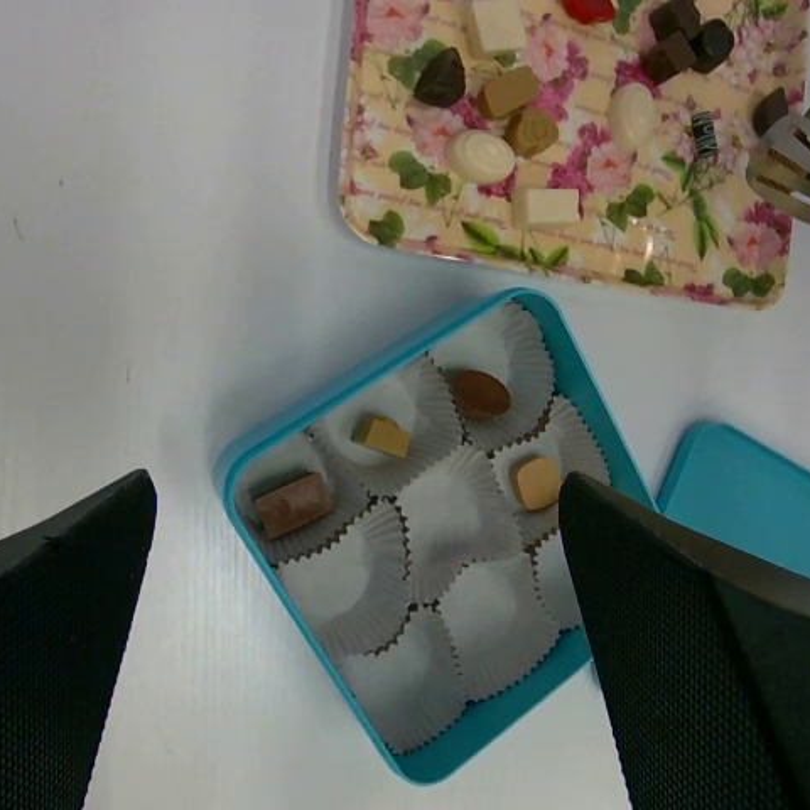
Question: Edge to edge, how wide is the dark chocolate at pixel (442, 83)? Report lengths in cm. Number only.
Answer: 2.3

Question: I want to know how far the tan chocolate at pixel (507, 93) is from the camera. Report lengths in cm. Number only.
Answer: 34.6

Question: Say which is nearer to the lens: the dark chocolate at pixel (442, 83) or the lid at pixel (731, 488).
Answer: dark chocolate

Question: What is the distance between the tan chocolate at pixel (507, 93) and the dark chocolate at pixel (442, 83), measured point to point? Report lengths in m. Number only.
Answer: 0.036

